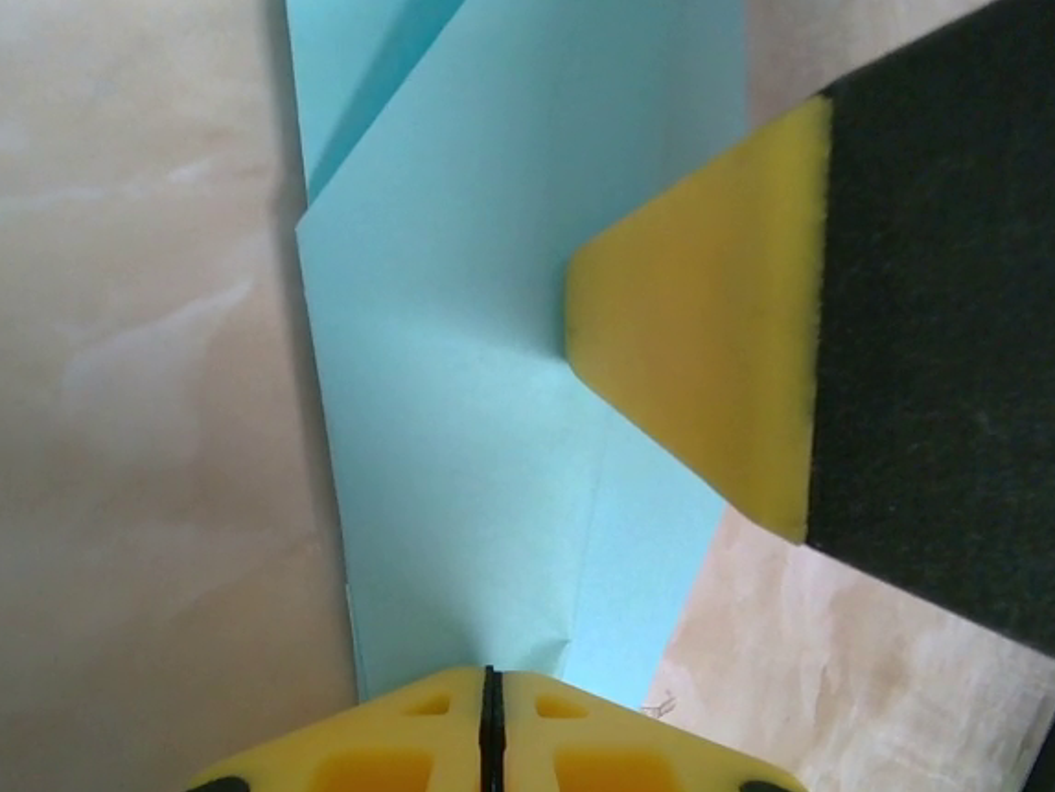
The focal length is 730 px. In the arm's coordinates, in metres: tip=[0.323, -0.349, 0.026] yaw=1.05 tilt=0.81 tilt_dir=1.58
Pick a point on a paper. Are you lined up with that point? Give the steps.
Paper: pixel (464, 361)
Going straight down, the gripper lands at: (449, 682)
Error right in the picture ≈ 0.000 m
Error up in the picture ≈ 0.044 m
Picture right, in the arm's axes = (cos(yaw), sin(yaw)) = (cos(1.05), sin(1.05)) = (0.498, 0.867)
Picture up, in the arm's axes = (-sin(yaw), cos(yaw)) = (-0.867, 0.498)
Move = error right * picture right + error up * picture up = 0.000 * (0.498, 0.867) + 0.044 * (-0.867, 0.498) = (-0.038, 0.022) m
New position = tip + move = (0.323, -0.349) + (-0.038, 0.022) = (0.285, -0.327) m
Length of the move = sqrt((-0.038)^2 + 0.022^2) = 0.044 m
Lined up (within 0.02 m)? 0.044 >= 0.02, so no
